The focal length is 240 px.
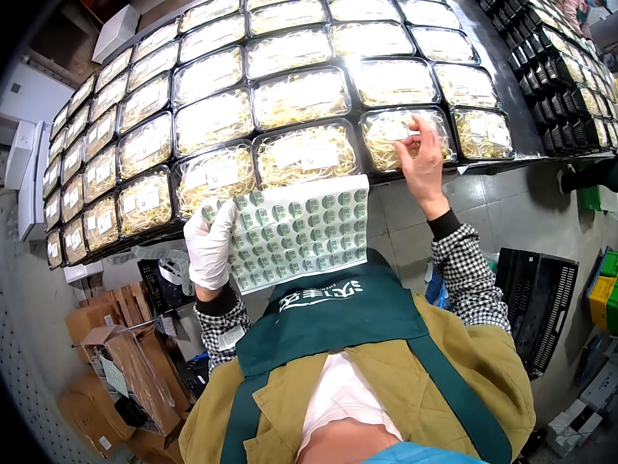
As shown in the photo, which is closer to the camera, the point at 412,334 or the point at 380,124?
the point at 412,334

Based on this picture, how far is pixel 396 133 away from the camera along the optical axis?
0.385 metres

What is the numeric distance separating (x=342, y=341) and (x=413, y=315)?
4.16 inches

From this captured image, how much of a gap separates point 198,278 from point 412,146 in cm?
39.9

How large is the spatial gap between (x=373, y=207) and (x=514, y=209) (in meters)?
1.099

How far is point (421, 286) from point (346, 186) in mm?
1430

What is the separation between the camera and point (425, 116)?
0.385 meters

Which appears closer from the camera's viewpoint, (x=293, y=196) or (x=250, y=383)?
(x=250, y=383)

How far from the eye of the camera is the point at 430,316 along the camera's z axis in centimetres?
32.8

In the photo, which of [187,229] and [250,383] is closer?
[250,383]

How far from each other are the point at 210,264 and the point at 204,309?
3.78 inches

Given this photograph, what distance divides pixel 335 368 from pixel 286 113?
40.8 centimetres

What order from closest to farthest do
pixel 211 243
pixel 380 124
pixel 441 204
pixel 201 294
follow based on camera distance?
pixel 211 243
pixel 201 294
pixel 441 204
pixel 380 124

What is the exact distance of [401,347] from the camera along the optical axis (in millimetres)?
225

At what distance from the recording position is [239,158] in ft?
1.364

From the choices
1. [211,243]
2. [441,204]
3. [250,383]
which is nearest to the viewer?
[250,383]

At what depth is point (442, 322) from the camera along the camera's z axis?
11.42 inches

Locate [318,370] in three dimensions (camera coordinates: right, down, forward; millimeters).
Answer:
(6, 145, 220)

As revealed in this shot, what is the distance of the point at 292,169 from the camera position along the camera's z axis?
1.311 ft

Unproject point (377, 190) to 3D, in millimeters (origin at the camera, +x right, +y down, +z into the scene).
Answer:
(418, -257, 1406)

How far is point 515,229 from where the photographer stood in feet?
4.240

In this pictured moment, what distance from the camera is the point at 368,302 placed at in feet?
1.024

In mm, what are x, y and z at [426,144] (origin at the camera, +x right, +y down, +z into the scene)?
(177, -137, 319)
